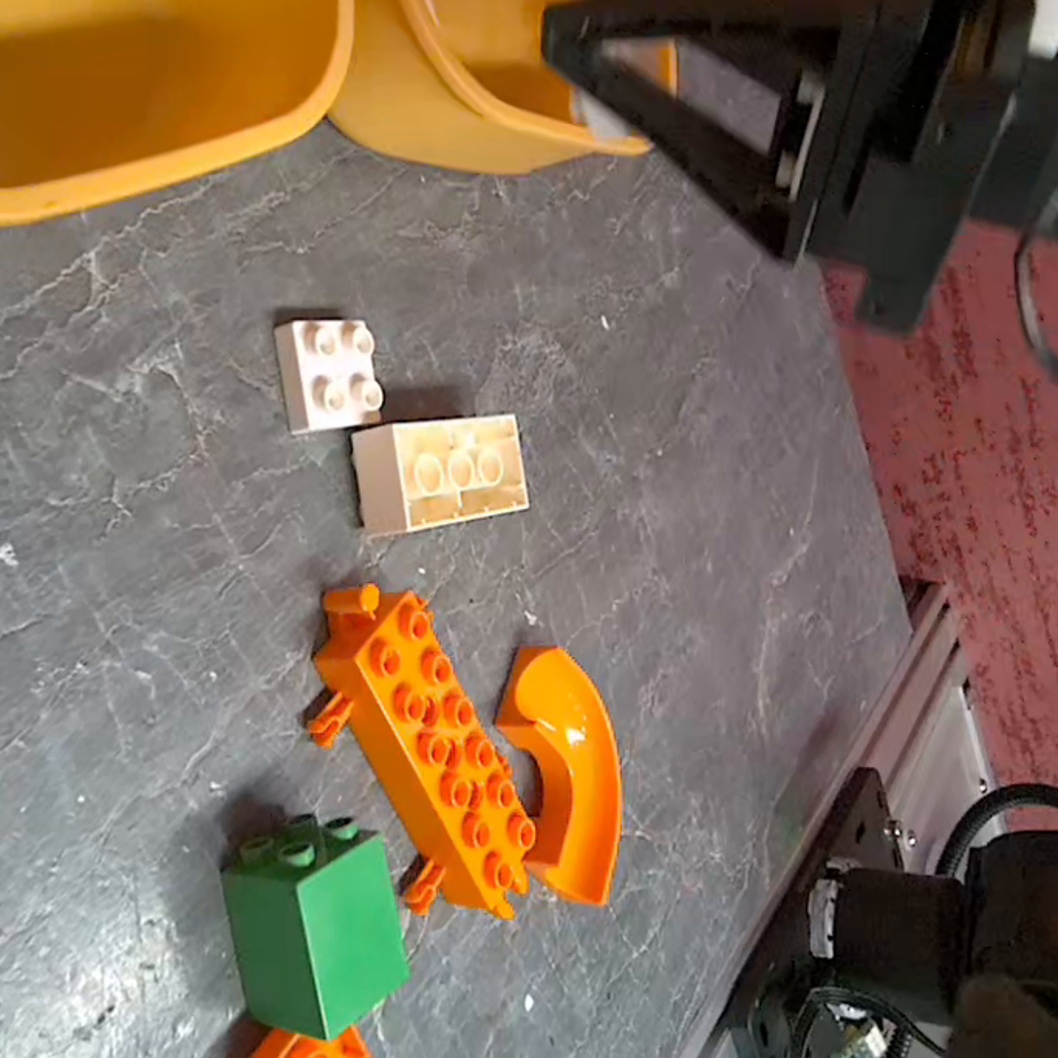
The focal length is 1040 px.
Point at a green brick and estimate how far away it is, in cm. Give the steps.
Position in the image: (316, 925)
Edge pixels: (233, 943), (397, 911)
Size in the image = √((397 - 233)² + (943 - 911)²) = 167 px
Physical size ≈ 4.4 cm
Distance = focal length × physical size / size in the image = 1040 × 4.4 / 167 = 27.4 cm
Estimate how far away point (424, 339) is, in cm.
37.9
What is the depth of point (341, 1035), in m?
0.293
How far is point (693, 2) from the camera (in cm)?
23.1
